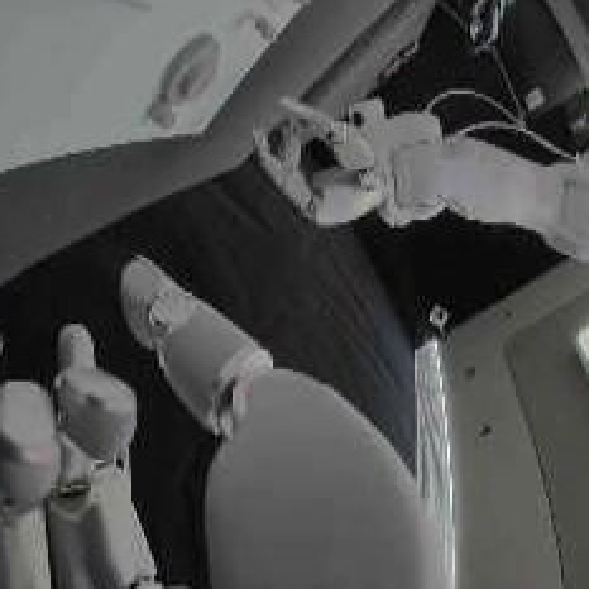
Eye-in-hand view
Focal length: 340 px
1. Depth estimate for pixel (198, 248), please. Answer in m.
Approximately 1.150 meters
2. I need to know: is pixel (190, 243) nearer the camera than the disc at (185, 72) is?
No
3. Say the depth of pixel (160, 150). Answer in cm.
Approximately 38.6 centimeters
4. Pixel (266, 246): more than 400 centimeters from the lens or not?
No
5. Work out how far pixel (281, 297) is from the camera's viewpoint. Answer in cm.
Approximately 148.6 centimeters
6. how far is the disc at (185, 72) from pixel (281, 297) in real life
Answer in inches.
Approximately 48.7 inches
